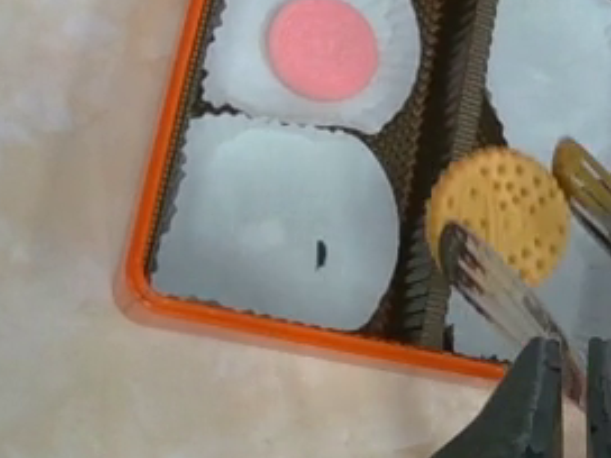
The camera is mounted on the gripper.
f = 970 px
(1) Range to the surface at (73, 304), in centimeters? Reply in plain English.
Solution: The distance between the lens and the surface at (73, 304) is 37.9 centimeters.
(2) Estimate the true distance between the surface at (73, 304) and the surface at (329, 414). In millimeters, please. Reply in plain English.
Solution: The surface at (73, 304) and the surface at (329, 414) are 101 millimeters apart.
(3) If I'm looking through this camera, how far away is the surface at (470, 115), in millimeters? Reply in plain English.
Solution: The surface at (470, 115) sits 379 millimeters from the camera.
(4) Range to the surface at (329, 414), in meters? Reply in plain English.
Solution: Along the camera's viewing axis, the surface at (329, 414) is 0.393 meters out.
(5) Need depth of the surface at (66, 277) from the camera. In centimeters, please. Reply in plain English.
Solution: The distance from the camera to the surface at (66, 277) is 38.0 centimeters.
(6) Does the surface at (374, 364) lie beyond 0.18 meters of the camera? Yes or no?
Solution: Yes.
